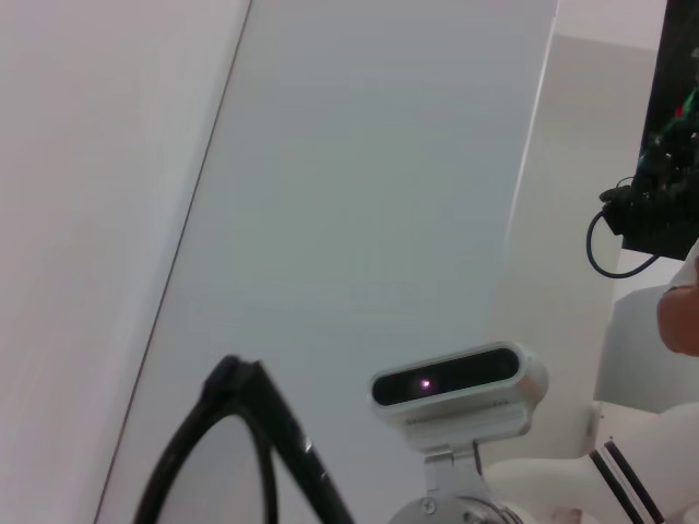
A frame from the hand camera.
> In the actual world, the point at x=581, y=144 is how far from the point at x=279, y=201?
Options: 1296 mm | 597 mm
1296 mm
> Which is nearer to the camera, would you say: the point at x=132, y=347 or the point at x=581, y=144?
Options: the point at x=581, y=144 | the point at x=132, y=347
the point at x=132, y=347
> For the log: distance between the point at x=129, y=251 and the point at x=16, y=205?
Options: 188 mm | 95 mm
188 mm
> Depth of the point at x=279, y=201 from the viewer?
Options: 468 mm | 1442 mm | 266 mm | 821 mm
821 mm
> How far does the camera sit from the point at x=129, y=251?
Options: 1274 mm | 720 mm | 229 mm | 406 mm
720 mm
> Estimate the camera's range to the point at x=165, y=231.
Options: 1572 mm | 789 mm | 6238 mm | 3131 mm
789 mm
> Guess how far the point at x=192, y=106 is from the lens.
Options: 1231 mm | 2989 mm | 790 mm | 1918 mm
790 mm
